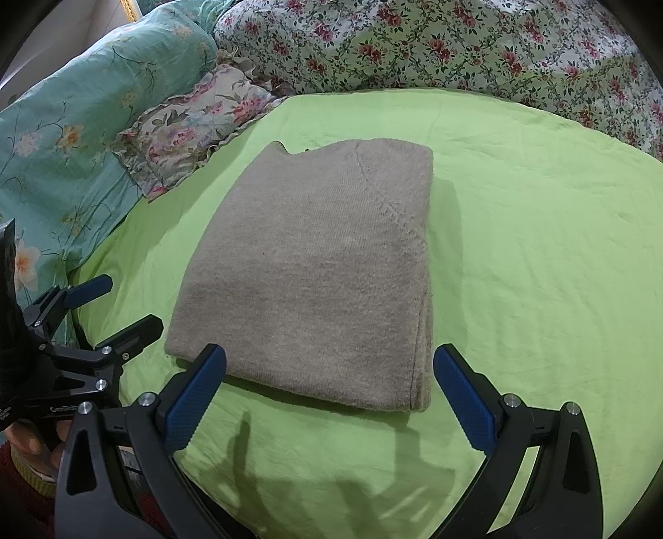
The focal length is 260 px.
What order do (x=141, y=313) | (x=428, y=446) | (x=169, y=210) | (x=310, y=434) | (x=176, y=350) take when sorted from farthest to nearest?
1. (x=169, y=210)
2. (x=141, y=313)
3. (x=176, y=350)
4. (x=310, y=434)
5. (x=428, y=446)

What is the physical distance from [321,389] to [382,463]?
68mm

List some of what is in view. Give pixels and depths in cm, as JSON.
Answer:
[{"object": "sheet", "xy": [539, 249], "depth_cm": 18.0}]

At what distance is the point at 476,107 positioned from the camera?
32.2cm

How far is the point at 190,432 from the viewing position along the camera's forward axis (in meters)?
0.07

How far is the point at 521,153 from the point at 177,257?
52.0cm

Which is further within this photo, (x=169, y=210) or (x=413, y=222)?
(x=169, y=210)

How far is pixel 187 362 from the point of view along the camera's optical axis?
22.3 cm

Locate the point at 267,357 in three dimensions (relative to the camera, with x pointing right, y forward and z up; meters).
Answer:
(-0.042, 0.167, -0.058)

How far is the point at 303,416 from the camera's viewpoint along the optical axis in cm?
16.6

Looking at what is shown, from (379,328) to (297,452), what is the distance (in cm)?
10.9

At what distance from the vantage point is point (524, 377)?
0.433 feet

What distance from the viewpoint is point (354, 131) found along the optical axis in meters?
0.37

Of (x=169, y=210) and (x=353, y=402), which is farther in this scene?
(x=169, y=210)

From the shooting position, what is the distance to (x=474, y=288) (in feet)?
0.61

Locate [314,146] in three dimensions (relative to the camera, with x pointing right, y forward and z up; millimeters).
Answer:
(-22, 377, 206)

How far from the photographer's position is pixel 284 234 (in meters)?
0.21

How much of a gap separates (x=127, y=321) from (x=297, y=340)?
0.966 feet
